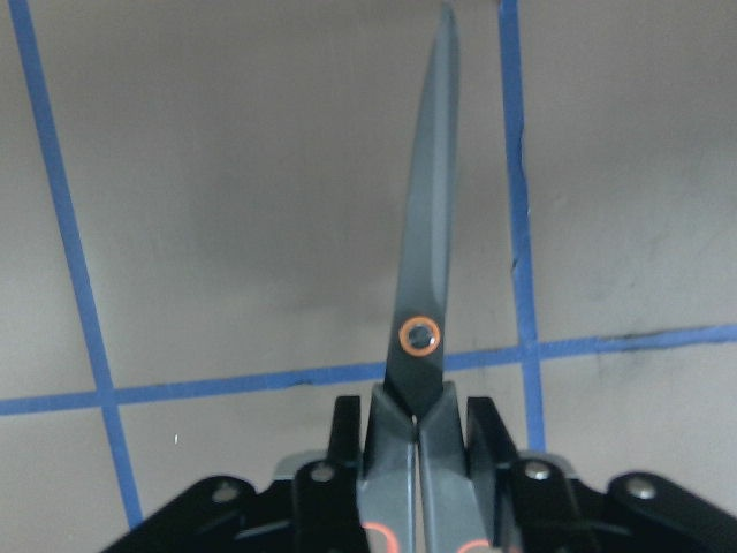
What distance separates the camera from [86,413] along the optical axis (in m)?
0.317

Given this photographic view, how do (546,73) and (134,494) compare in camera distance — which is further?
(134,494)

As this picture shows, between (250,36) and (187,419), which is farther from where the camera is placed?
(187,419)

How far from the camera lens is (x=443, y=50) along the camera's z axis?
16.3 centimetres

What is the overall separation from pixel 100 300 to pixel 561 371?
26.7 centimetres

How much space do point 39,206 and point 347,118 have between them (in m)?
0.178

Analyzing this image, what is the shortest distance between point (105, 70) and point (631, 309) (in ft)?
1.032

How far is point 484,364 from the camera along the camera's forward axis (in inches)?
12.04

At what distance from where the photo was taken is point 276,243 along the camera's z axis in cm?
29.7

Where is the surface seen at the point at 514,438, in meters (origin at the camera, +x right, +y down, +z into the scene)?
(0.083, 0.096, 0.313)

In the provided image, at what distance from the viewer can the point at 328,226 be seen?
0.295m

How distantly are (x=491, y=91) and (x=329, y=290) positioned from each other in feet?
0.453

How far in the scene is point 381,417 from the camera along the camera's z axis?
15.2 cm

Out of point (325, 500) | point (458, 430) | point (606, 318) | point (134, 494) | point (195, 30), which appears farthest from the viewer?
point (134, 494)

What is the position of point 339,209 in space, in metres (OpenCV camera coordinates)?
(-0.019, -0.036, 0.293)

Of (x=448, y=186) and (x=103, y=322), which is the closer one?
(x=448, y=186)

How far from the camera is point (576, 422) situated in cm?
31.1

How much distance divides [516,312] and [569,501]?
0.202 meters

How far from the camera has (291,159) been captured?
0.946 feet

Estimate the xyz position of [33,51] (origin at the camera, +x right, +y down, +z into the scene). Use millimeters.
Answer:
(-180, -119, 281)

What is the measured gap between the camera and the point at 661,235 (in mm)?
292

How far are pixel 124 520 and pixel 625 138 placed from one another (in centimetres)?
36.8

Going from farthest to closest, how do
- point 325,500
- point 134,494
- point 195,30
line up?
1. point 134,494
2. point 195,30
3. point 325,500
